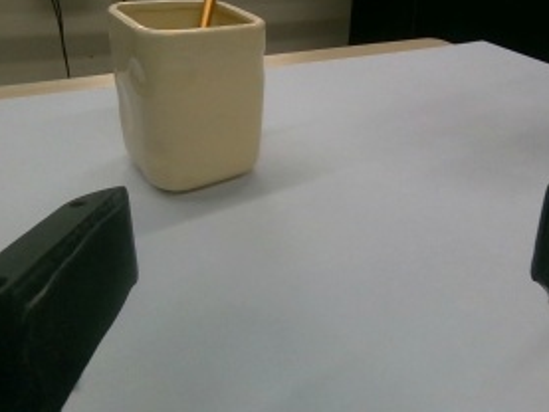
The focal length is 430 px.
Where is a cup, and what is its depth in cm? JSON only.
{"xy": [189, 96], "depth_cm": 25.4}
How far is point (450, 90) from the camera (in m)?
0.507
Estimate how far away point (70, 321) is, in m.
0.067
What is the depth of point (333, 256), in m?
0.254
